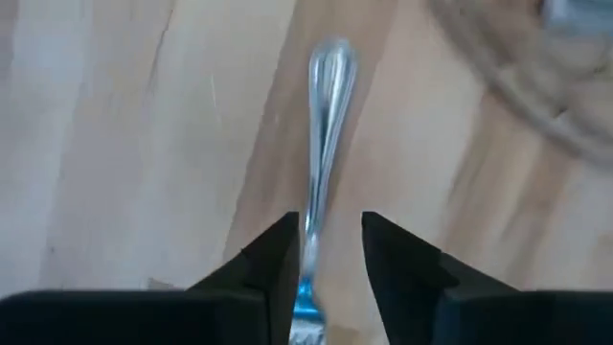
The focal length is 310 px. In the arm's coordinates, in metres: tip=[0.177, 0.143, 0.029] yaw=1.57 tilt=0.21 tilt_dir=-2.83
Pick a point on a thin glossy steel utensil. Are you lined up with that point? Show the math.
Thin glossy steel utensil: at (326, 144)
Spot straight below the gripper: (333, 198)
Offset right in the picture ≈ -0.004 m
Offset up in the picture ≈ 0.025 m
Picture right, in the arm's axes = (cos(yaw), sin(yaw)) = (cos(1.57), sin(1.57)) = (0.001, 1.000)
Picture up, in the arm's axes = (-sin(yaw), cos(yaw)) = (-1.000, 0.001)
Move = offset right × picture right + offset up × picture up = -0.004 × (0.001, 1.000) + 0.025 × (-1.000, 0.001) = (-0.025, -0.004) m
Target = tip + move = (0.177, 0.143) + (-0.025, -0.004) = (0.152, 0.139) m
Length of the move = √((-0.025)² + (-0.004)²) = 0.025 m
Lined up (within 0.02 m)? 0.025 ≥ 0.02, so no
